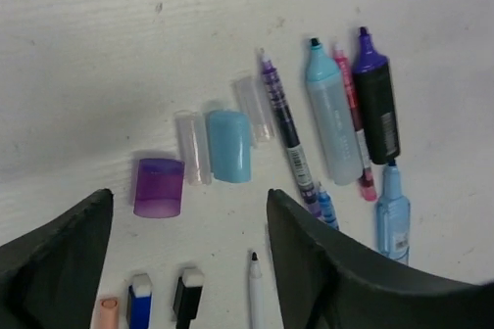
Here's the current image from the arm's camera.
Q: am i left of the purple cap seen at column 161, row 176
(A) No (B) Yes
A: A
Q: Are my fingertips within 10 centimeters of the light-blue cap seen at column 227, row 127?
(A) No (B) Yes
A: B
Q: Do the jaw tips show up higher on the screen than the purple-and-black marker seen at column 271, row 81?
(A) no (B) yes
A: A
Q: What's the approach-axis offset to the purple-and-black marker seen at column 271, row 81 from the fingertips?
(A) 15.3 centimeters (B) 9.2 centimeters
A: B
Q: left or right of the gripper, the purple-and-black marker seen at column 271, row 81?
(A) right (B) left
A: A
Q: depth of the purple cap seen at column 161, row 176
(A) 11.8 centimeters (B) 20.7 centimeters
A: B
